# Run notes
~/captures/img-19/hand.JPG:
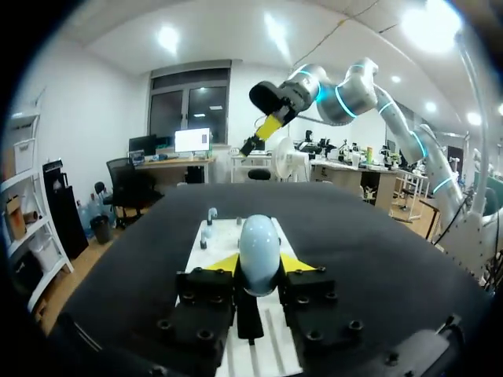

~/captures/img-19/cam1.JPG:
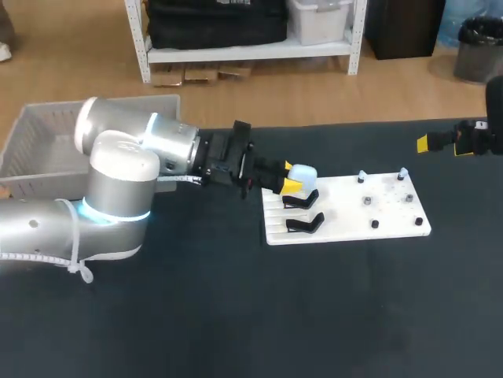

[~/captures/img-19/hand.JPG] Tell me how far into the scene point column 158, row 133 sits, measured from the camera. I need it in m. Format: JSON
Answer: {"value_m": 2.52}
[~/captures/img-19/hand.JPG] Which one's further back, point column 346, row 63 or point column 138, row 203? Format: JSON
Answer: {"value": "point column 346, row 63"}
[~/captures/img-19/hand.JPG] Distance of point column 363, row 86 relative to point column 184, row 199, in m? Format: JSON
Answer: {"value_m": 0.59}
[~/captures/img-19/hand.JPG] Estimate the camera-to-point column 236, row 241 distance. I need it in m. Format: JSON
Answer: {"value_m": 0.26}
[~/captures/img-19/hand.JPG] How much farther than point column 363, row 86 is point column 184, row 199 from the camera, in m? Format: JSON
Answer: {"value_m": 0.20}
